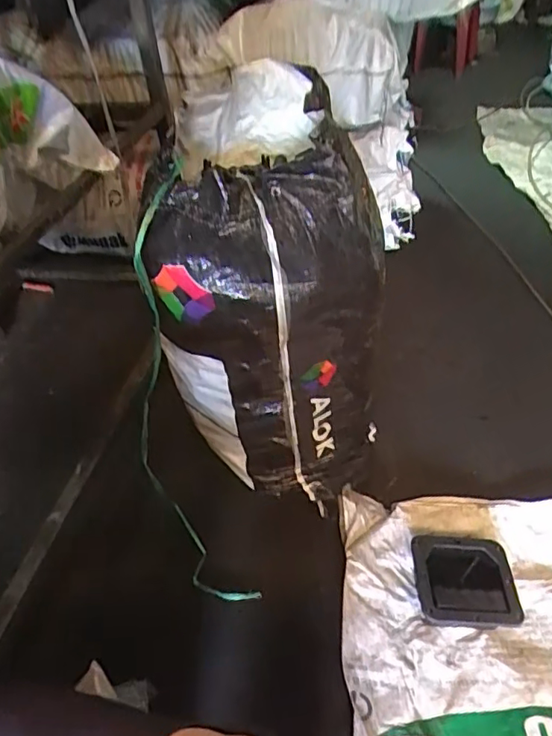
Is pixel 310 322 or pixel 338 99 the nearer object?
pixel 310 322

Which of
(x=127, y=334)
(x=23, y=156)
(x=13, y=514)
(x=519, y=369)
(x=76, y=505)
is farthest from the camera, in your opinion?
(x=127, y=334)

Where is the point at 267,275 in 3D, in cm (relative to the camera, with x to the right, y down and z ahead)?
(-1.1, -11.4, 69.1)

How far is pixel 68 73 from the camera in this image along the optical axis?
171.8 cm

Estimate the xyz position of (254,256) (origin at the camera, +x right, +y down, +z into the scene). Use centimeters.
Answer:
(-2.5, -13.3, 66.5)

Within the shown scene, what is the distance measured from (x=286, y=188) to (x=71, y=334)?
3.831ft

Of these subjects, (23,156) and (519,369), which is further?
(519,369)

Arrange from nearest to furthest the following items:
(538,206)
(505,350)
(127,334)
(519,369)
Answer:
(519,369), (505,350), (127,334), (538,206)

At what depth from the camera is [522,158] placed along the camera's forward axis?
2256mm

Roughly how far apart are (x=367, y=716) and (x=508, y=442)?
23.40 inches

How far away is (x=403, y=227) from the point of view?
1478 mm

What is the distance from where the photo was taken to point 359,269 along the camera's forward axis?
72.3 cm

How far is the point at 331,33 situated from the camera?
54.89 inches

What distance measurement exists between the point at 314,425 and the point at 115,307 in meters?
0.93

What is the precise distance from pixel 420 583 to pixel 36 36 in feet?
6.28

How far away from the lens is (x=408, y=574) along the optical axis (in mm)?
885

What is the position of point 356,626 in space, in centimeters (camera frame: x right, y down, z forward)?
(11.6, 37.0, 80.2)

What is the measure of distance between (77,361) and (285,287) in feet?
2.80

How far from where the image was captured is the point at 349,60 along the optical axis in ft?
4.58

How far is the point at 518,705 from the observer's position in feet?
2.42

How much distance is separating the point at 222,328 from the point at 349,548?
41.3 centimetres

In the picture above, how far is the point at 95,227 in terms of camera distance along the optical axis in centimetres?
159.0

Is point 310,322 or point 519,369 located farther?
point 519,369
